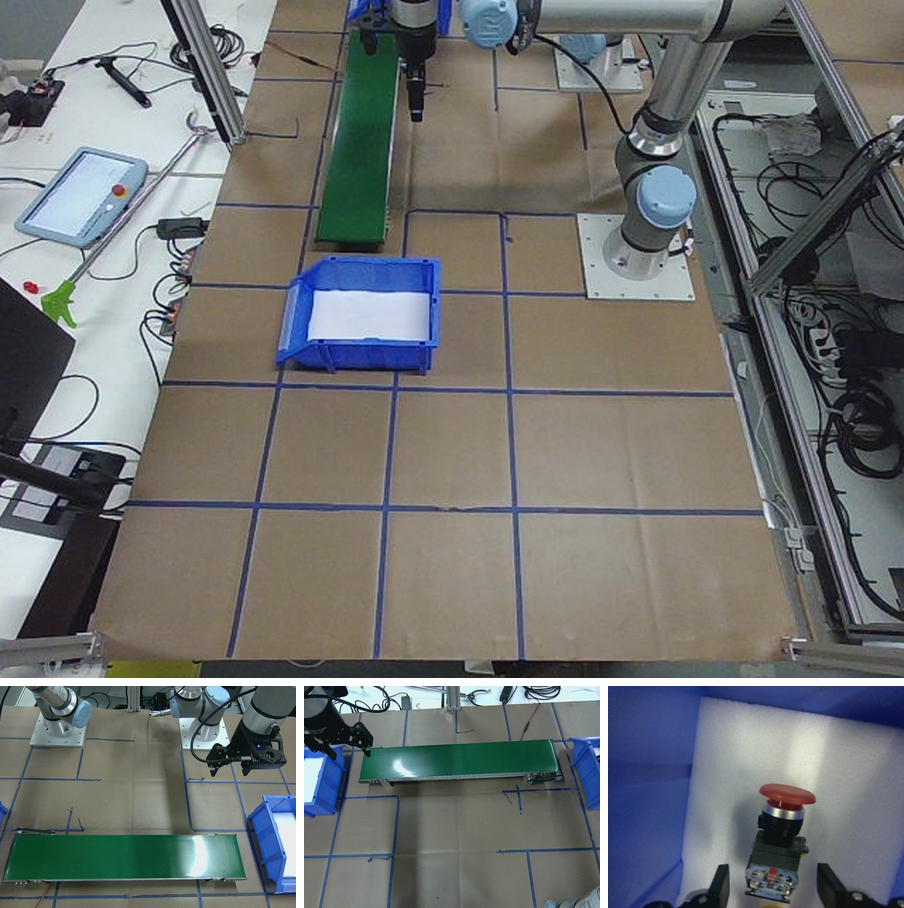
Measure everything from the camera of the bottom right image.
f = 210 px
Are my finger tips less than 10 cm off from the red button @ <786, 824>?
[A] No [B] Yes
B
